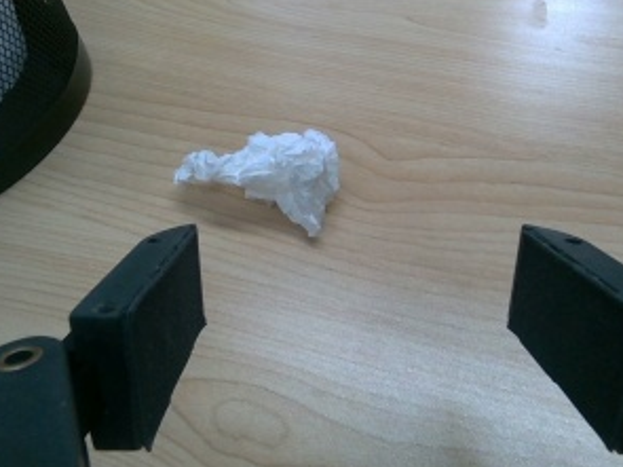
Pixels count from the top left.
Q: Say the depth of the point at column 535, row 239. [mm] No need to be exact.
A: 91 mm
Q: Say the depth of the crumpled white tissue at column 271, row 170. [mm] No need to be exact.
A: 168 mm
Q: Say the depth of the point at column 311, row 415. [mm] No need to be exact.
A: 144 mm
